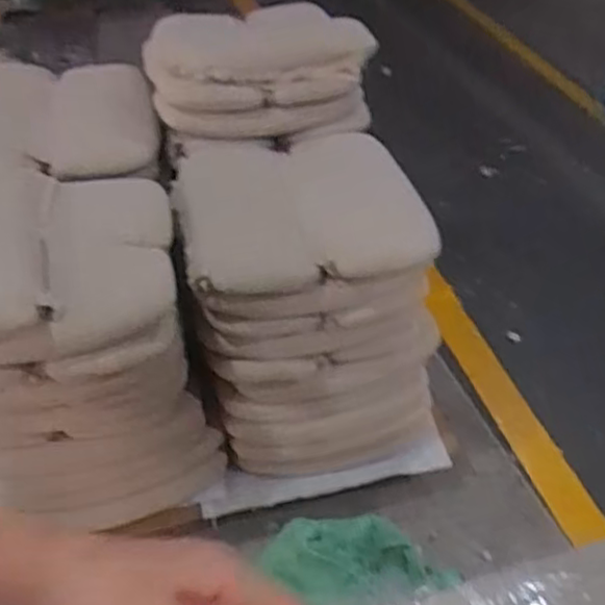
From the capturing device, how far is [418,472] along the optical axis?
1585 mm

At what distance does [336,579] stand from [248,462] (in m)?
0.679

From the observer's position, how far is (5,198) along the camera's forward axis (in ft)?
4.475

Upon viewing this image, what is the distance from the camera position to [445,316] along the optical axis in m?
2.085

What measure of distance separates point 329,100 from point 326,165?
13.8 cm

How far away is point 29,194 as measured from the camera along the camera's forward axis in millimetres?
1374

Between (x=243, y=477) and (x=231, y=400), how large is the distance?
195 mm

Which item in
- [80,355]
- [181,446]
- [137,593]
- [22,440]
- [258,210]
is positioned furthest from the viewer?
[258,210]

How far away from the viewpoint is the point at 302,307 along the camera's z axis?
4.137ft

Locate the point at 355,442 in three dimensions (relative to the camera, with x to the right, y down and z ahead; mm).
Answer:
(112, 293, 1513)

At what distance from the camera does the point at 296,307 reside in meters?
1.260

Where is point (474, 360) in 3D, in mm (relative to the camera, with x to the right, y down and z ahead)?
(499, 169, 2079)

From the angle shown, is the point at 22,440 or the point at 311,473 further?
the point at 311,473

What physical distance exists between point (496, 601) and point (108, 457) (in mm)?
873

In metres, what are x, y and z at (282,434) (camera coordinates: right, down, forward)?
(-0.040, 0.270, 1.473)

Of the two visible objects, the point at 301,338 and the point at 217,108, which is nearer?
the point at 301,338

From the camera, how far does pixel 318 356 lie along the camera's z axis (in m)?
1.369

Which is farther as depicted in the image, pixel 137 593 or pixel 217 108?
pixel 217 108

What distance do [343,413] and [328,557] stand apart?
633 millimetres

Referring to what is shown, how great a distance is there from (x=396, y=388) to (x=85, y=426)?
2.041 ft

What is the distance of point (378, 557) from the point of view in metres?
0.867

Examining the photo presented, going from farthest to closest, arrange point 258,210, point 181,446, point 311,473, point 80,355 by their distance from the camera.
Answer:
1. point 258,210
2. point 311,473
3. point 181,446
4. point 80,355

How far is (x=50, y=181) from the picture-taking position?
4.517 ft
